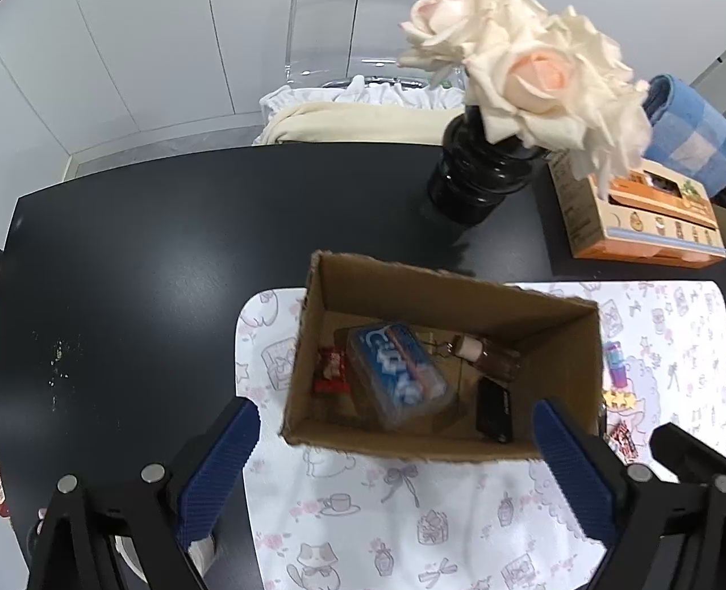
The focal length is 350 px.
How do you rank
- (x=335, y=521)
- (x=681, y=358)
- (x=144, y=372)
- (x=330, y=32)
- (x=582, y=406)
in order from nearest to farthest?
1. (x=582, y=406)
2. (x=335, y=521)
3. (x=144, y=372)
4. (x=681, y=358)
5. (x=330, y=32)

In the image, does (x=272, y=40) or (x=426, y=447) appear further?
(x=272, y=40)

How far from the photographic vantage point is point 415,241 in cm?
35.3

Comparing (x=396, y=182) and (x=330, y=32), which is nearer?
(x=396, y=182)

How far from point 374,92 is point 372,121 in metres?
0.130

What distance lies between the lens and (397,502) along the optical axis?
11.10 inches

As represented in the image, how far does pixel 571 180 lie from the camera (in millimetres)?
352

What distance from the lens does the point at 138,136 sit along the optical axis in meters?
1.112

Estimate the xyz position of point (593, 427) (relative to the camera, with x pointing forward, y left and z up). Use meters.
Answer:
(0.181, -0.150, -0.088)

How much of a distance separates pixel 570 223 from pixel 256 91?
1.135 meters

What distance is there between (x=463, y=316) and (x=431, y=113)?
2.158 feet

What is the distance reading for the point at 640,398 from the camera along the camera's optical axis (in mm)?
326

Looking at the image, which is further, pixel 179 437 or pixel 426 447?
pixel 179 437

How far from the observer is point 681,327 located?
359 millimetres

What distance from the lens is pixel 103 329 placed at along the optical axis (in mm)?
301

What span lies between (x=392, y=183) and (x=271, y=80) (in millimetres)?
959

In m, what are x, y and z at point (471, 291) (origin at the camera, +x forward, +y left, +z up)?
(0.215, -0.069, 0.003)

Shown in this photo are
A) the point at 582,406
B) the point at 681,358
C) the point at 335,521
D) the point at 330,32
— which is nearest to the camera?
the point at 582,406

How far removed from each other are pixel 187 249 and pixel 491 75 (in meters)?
0.316

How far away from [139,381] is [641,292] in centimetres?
61.6

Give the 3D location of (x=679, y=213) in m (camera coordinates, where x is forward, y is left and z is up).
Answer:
(0.325, -0.434, 0.118)

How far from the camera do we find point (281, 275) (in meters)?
0.332

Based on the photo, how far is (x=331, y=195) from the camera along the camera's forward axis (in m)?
0.359
